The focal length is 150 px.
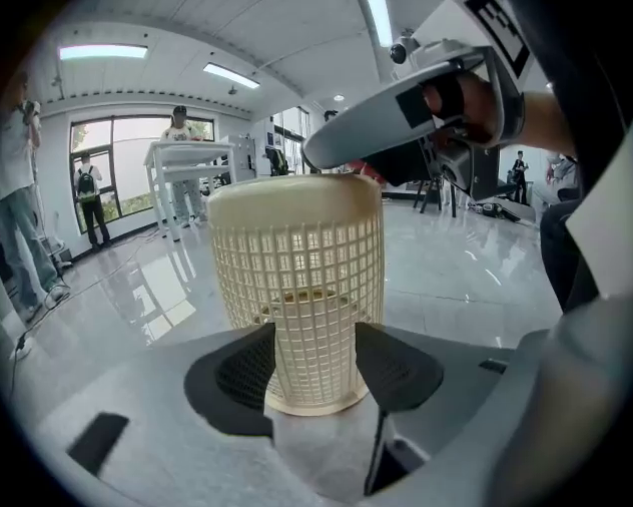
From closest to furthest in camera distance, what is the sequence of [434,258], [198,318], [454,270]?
1. [198,318]
2. [454,270]
3. [434,258]

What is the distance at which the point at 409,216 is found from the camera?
120.2cm

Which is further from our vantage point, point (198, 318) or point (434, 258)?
point (434, 258)

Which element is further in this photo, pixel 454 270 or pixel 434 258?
pixel 434 258

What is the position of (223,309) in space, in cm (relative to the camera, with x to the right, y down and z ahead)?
(-23.0, 13.9, 33.4)

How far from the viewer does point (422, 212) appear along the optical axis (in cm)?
133.2

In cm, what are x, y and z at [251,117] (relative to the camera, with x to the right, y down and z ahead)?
(-199.2, -415.4, 349.3)

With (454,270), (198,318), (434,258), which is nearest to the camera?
(198,318)

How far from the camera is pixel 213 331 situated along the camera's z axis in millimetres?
270

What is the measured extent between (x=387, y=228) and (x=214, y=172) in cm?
166.4

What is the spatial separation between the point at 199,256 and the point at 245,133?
492.4 centimetres

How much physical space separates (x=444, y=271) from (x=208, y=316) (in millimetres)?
712

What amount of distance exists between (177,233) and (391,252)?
1470 millimetres

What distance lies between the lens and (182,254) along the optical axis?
2.313 ft

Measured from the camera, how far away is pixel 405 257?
54.2 cm

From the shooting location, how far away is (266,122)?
13.557 ft

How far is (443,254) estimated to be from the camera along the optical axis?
21.12 inches

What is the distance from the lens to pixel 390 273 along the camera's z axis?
0.454 meters

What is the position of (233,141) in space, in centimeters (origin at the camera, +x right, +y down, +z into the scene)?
(-206.9, -278.1, 299.4)

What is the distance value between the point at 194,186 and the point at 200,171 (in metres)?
0.625

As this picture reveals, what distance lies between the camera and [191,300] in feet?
1.183

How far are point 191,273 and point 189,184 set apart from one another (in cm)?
173.0
